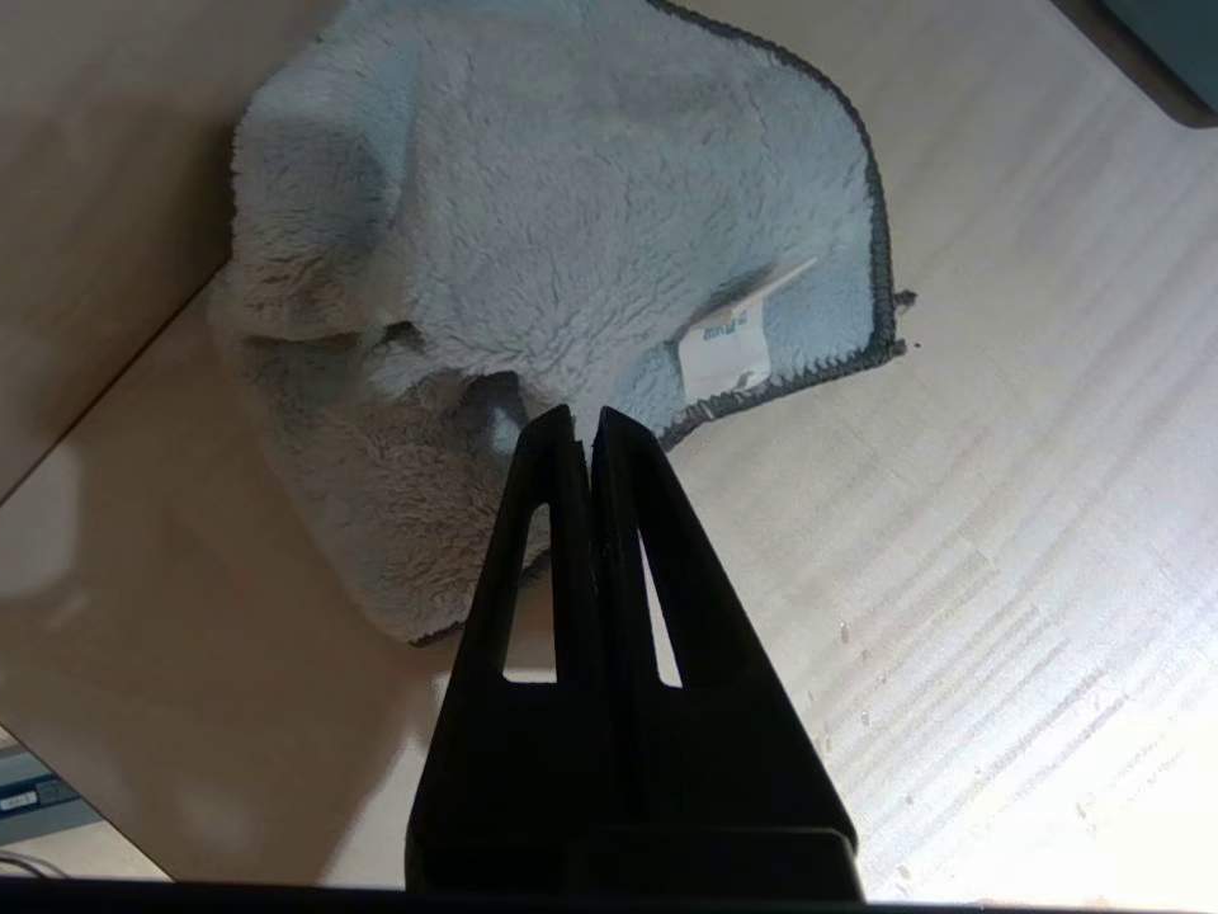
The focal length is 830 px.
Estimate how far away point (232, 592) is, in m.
0.201
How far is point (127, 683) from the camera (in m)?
0.201
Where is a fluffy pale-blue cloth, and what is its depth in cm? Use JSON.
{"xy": [534, 253], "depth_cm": 14.0}
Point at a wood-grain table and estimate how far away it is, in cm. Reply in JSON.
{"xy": [1028, 533], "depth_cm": 20.7}
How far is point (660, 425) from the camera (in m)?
0.182
